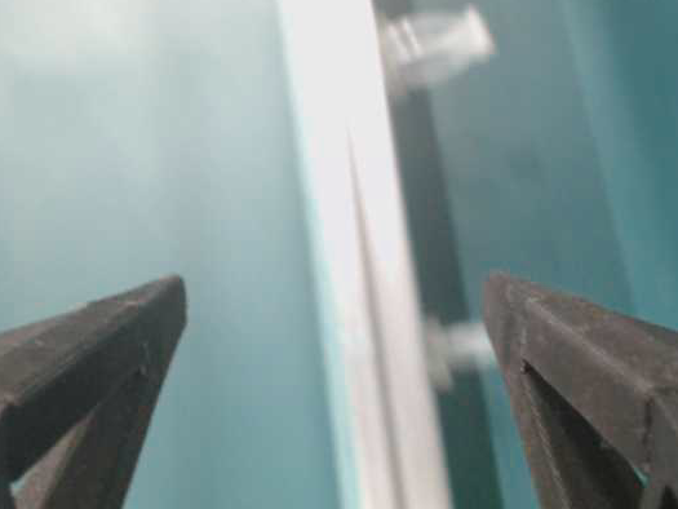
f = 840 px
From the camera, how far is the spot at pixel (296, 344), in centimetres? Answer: ~37.2 cm
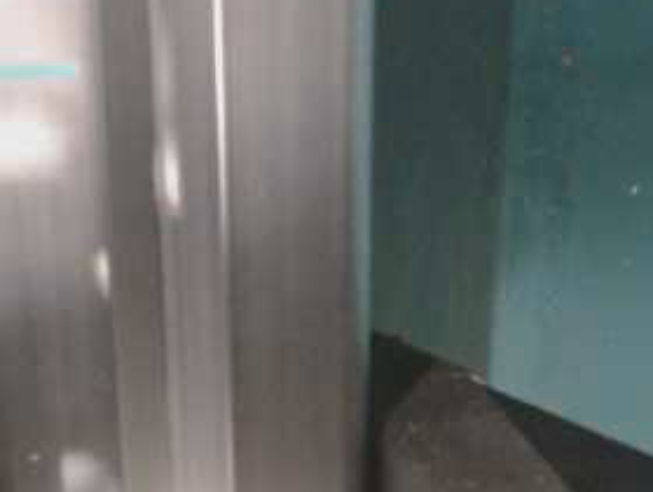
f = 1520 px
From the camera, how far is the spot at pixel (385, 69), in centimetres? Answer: ~16.6 cm
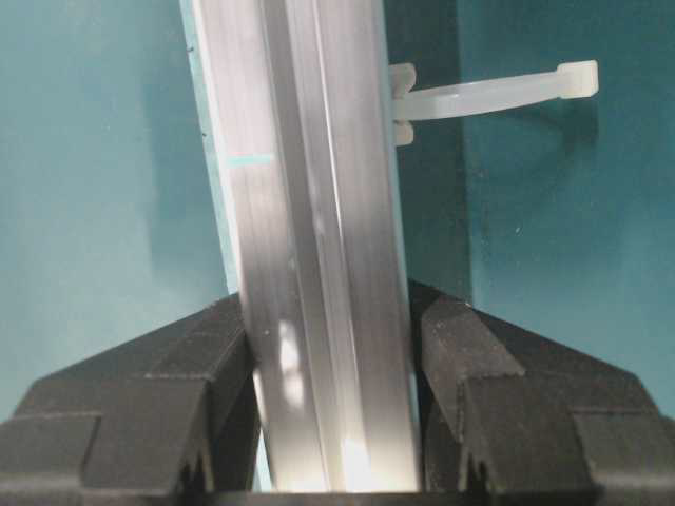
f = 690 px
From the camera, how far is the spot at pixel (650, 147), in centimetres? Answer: ~17.1 cm
